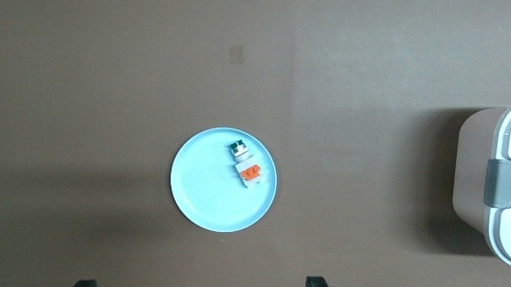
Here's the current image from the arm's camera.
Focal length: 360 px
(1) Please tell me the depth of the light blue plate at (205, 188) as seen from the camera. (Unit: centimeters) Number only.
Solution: 62.7
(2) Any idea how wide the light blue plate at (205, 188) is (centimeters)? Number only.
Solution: 18.5
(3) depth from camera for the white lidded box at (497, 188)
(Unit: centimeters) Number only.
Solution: 46.7
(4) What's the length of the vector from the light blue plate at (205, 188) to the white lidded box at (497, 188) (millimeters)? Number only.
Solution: 427
